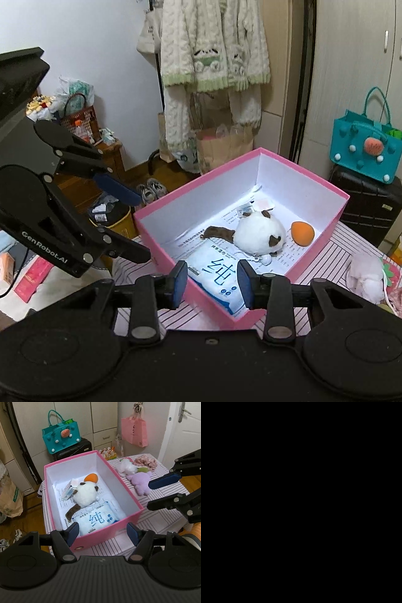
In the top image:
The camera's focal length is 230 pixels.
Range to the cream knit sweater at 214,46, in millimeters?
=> 808 millimeters
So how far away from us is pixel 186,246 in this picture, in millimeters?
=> 399 millimeters
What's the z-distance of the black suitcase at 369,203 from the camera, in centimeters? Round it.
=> 75 centimeters
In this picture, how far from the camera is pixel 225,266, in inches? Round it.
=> 14 inches
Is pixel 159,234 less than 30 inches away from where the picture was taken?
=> yes
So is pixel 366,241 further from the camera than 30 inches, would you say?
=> no
